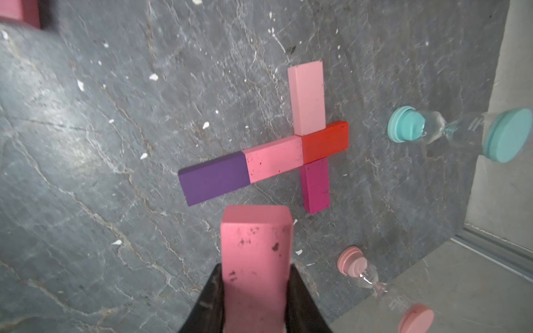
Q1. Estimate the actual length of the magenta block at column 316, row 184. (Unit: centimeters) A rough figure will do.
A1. 6 cm

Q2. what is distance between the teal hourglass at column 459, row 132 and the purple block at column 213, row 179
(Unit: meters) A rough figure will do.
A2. 0.24 m

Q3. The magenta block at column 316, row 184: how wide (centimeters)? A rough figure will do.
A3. 3 cm

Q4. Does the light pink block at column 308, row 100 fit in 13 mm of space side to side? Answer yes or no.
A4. No

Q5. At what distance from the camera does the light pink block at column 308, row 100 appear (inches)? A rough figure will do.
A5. 7 in

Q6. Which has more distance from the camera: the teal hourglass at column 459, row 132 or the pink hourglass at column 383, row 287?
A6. The pink hourglass

